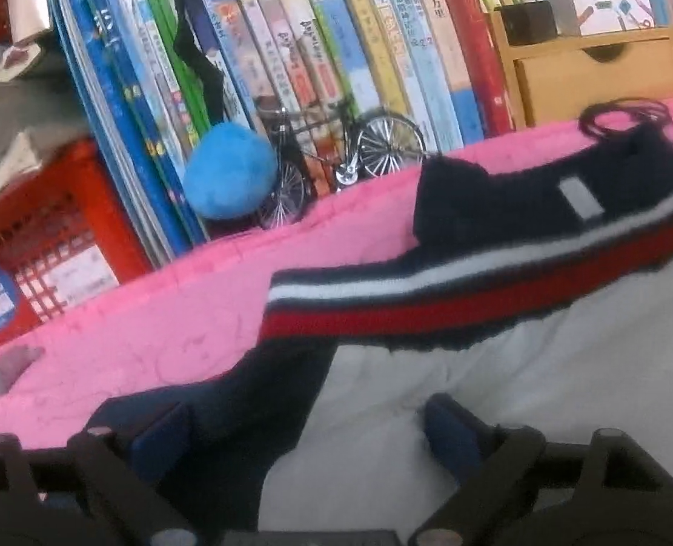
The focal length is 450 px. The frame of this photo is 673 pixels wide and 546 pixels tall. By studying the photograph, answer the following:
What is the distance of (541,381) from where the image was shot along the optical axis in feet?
0.406

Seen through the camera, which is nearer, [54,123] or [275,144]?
[54,123]

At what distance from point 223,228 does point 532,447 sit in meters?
0.325

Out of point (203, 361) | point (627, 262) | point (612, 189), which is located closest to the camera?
point (627, 262)

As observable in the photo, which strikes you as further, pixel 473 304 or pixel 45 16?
pixel 45 16

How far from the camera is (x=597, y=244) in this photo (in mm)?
170

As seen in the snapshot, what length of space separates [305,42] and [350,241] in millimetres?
187

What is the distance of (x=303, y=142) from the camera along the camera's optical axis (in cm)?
37.9

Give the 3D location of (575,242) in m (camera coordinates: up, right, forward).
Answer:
(0.014, 0.102, 0.174)

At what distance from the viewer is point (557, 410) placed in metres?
0.114

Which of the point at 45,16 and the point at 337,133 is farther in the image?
the point at 337,133

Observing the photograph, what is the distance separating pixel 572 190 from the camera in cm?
20.2

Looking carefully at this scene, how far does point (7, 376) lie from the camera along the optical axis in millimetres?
291

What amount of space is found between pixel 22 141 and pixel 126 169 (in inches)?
4.21

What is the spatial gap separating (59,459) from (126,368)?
203 millimetres

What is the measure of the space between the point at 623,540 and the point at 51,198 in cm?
39.5

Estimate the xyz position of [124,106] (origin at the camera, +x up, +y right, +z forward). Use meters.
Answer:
(0.136, -0.167, 0.318)

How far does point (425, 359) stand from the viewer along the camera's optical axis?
145 mm

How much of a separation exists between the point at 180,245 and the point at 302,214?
109 millimetres

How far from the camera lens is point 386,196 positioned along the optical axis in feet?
1.180

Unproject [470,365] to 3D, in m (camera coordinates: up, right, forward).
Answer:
(-0.029, 0.043, 0.139)

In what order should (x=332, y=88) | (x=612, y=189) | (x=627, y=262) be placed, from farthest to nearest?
(x=332, y=88) > (x=612, y=189) > (x=627, y=262)

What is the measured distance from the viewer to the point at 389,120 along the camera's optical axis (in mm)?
392
